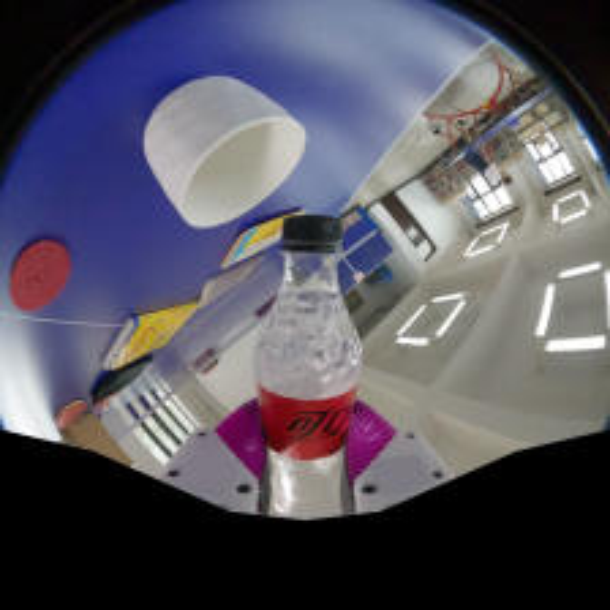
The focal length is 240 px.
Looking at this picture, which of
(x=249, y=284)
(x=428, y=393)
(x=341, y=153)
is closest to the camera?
(x=341, y=153)

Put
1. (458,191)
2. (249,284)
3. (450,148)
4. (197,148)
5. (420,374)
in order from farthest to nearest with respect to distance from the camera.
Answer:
(458,191)
(450,148)
(420,374)
(249,284)
(197,148)

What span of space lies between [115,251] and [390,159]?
4.893 metres

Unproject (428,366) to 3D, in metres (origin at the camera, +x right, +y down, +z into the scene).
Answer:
(2.582, 1.295, 4.386)

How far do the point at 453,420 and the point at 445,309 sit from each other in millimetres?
4392

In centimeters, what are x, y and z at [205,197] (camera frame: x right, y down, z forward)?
(-6.7, -7.2, 13.9)

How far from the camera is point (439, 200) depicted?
26.416 feet

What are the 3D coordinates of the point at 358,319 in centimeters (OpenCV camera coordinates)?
(202.5, 60.1, 899.7)

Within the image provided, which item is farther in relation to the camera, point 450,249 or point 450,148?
point 450,249

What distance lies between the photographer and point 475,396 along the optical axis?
8.626 feet

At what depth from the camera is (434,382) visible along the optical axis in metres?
2.933

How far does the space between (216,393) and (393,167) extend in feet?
23.422

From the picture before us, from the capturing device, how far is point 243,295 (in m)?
1.047

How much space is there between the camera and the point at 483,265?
4.950 metres

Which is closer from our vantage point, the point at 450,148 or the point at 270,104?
the point at 270,104

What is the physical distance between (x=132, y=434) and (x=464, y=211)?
12129 millimetres

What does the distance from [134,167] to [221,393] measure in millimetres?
6558

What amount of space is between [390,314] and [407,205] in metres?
4.311

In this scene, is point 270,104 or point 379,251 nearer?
point 270,104

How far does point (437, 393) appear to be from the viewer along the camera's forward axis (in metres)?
2.662

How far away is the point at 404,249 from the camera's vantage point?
7.115 m

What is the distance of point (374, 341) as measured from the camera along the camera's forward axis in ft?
22.068

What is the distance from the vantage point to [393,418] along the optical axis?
370.1 centimetres
